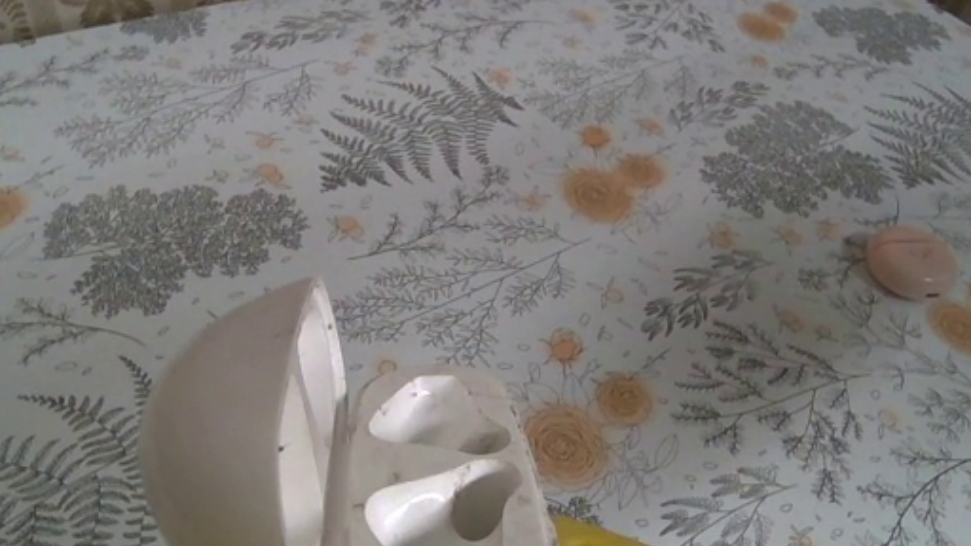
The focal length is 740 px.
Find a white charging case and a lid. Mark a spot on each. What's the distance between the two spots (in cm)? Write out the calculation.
White charging case: at (275, 488), depth ~ 5.9 cm
Lid: at (243, 435), depth ~ 6.2 cm
Difference in the image plane ~ 0.5 cm
Depth difference = 6.2 - 5.9 = 0.3 cm
Total distance = sqrt(difference in the image plane**2 + depth difference**2) = sqrt(0.5**2 + 0.3**2) = 0.6 cm
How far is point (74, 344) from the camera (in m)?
0.335
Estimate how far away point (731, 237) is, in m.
0.440
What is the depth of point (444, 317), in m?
0.374
